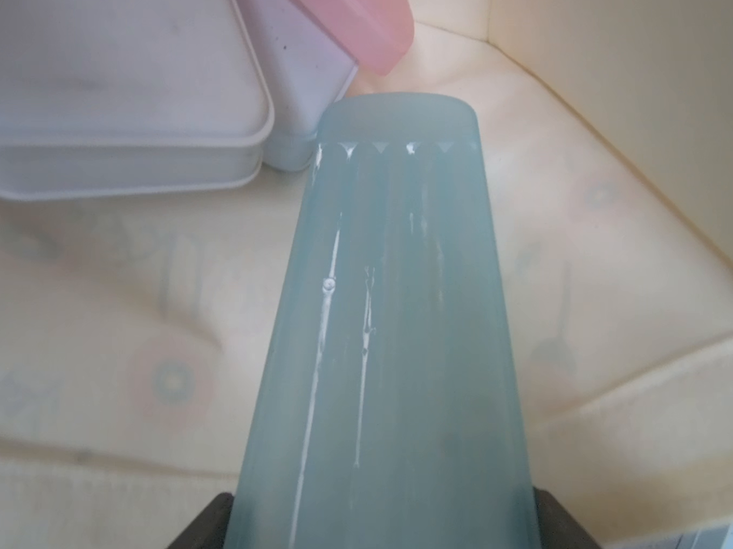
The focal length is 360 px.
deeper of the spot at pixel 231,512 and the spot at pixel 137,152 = The spot at pixel 137,152.
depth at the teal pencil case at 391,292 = 12.4cm.
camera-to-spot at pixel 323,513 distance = 8.5cm.
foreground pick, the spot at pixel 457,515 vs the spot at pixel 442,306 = The spot at pixel 457,515.
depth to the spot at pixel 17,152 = 10.1cm.
